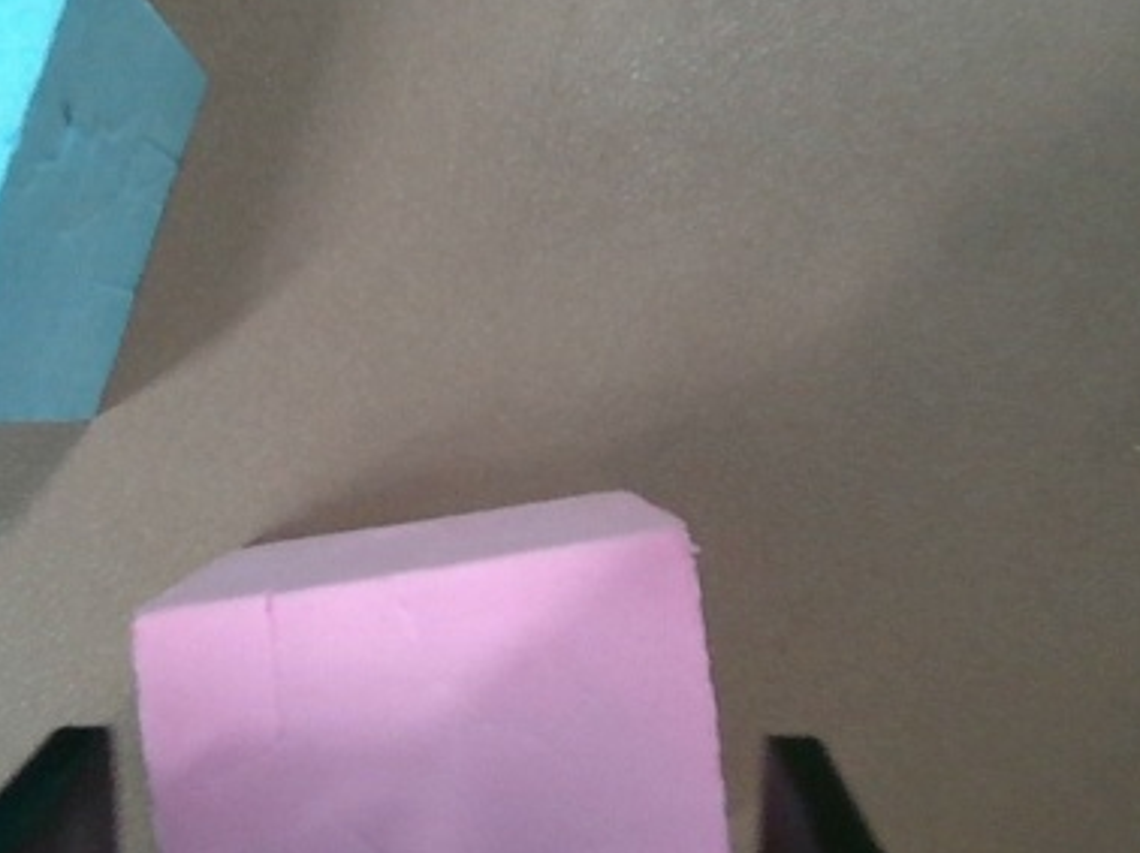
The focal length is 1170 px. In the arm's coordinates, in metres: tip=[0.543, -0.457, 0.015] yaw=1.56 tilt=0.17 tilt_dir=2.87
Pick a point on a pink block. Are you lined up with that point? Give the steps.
Pink block: pixel (429, 788)
Where the gripper would land: (439, 801)
Offset right in the picture ≈ 0.000 m
Offset up in the picture ≈ 0.012 m
Picture right, in the arm's axes = (cos(yaw), sin(yaw)) = (cos(1.56), sin(1.56)) = (0.011, 1.000)
Picture up, in the arm's axes = (-sin(yaw), cos(yaw)) = (-1.000, 0.011)
Move = offset right × picture right + offset up × picture up = 0.000 × (0.011, 1.000) + 0.012 × (-1.000, 0.011) = (-0.012, 0.000) m
Goal = tip + move = (0.543, -0.457) + (-0.012, 0.000) = (0.531, -0.457) m
Length of the move = √((-0.012)² + 0.000²) = 0.012 m
Lined up (within 0.02 m)? 0.012 < 0.02, so yes
